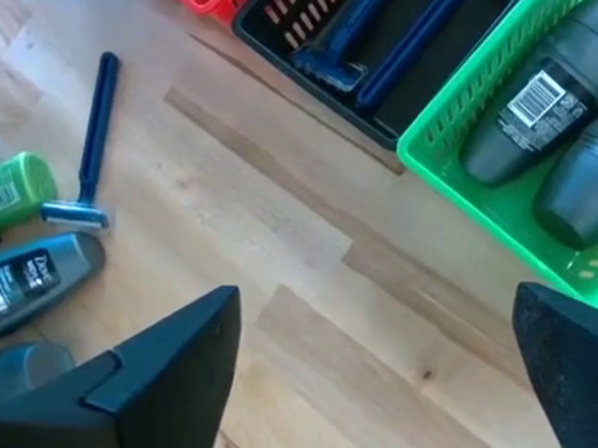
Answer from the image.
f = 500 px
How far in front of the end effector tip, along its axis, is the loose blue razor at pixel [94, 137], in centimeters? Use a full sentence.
The gripper's remaining advance to be level with the loose blue razor at pixel [94, 137] is 22.4 centimeters.
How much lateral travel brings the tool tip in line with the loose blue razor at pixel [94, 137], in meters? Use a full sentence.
Laterally, the loose blue razor at pixel [94, 137] lies away from the gripper tips by 0.170 meters left.
